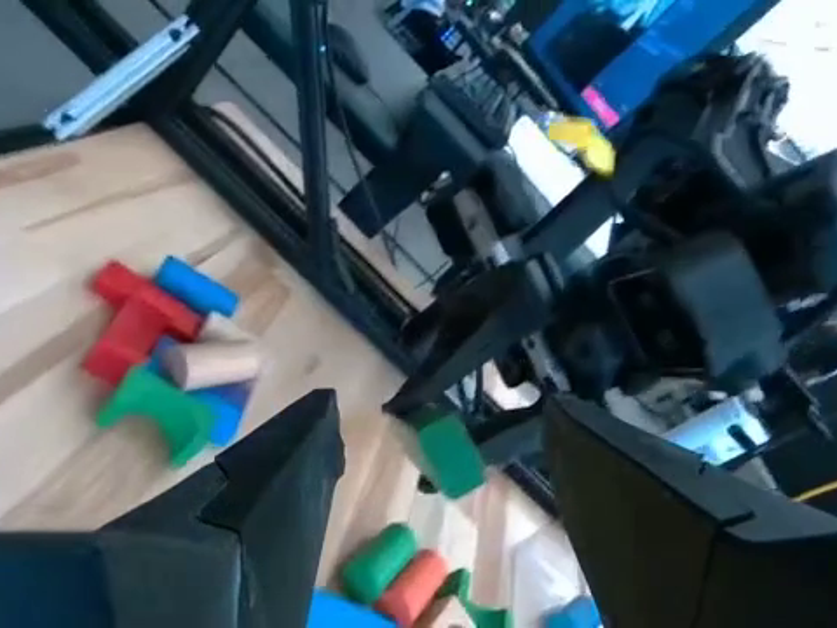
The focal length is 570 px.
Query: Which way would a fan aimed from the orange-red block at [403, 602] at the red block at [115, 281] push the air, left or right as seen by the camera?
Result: left
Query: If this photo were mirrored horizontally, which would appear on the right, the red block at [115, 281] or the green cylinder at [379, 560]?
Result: the red block
